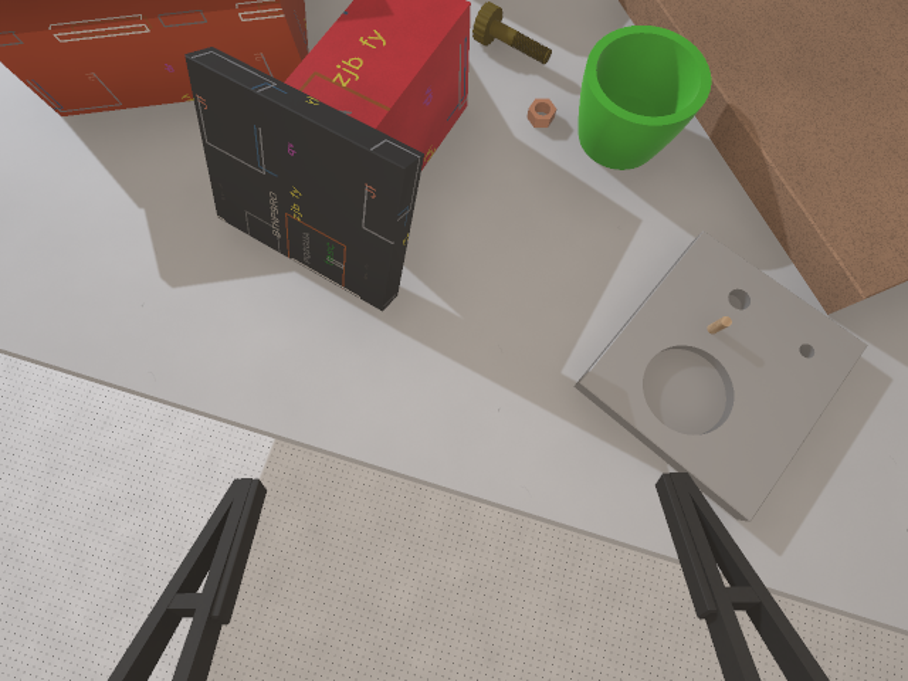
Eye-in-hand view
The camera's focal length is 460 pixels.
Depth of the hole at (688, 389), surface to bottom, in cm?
approx. 0.6 cm
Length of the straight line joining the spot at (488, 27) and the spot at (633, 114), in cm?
approx. 10.4 cm
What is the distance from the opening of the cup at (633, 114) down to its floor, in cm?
approx. 3.2 cm
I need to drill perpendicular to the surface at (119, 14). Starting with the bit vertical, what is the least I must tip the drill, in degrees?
approx. 1 degree
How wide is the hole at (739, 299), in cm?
approx. 1.0 cm
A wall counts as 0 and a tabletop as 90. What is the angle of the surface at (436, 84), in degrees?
approx. 0 degrees
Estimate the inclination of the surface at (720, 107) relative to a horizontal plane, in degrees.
approx. 89 degrees
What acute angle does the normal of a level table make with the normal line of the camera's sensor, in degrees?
approx. 16 degrees
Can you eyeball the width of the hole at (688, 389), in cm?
approx. 3.9 cm
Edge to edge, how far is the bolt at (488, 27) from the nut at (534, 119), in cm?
approx. 2.1 cm
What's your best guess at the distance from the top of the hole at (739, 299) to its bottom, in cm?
approx. 0.7 cm
